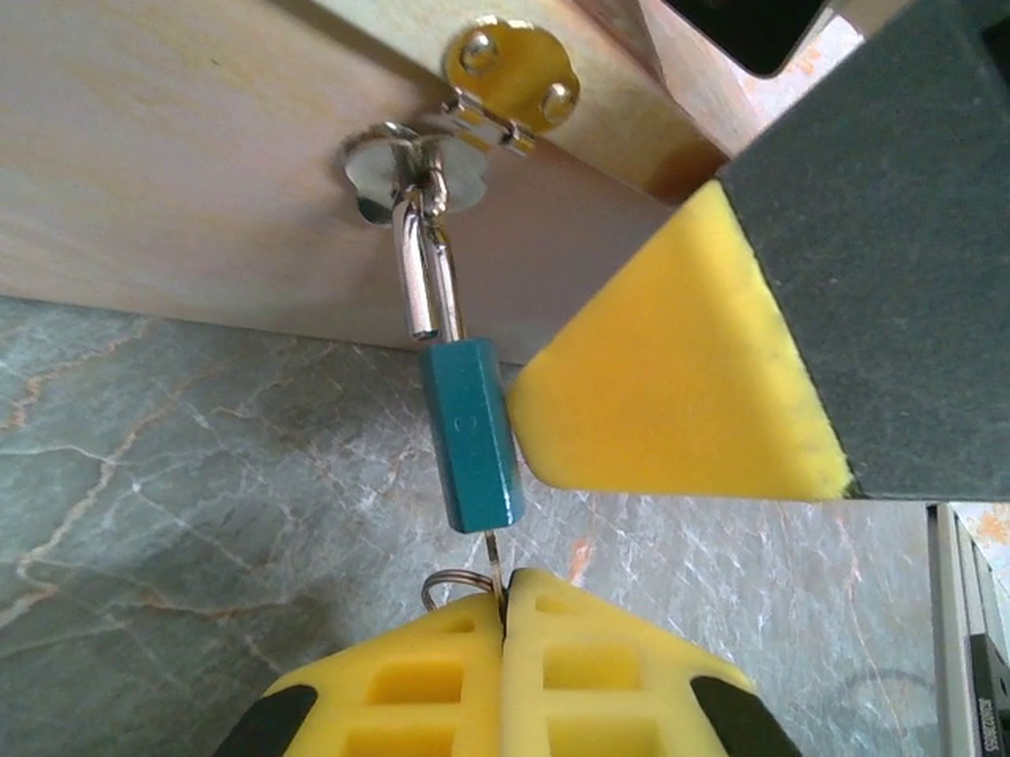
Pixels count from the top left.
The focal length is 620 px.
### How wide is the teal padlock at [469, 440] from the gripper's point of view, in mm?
10 millimetres

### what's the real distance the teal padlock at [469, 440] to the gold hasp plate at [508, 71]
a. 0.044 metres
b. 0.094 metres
a. 0.044 metres

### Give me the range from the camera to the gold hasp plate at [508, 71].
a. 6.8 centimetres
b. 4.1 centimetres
a. 6.8 centimetres

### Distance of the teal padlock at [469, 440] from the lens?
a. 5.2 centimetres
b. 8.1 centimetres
b. 8.1 centimetres

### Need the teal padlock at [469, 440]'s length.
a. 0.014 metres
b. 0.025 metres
b. 0.025 metres

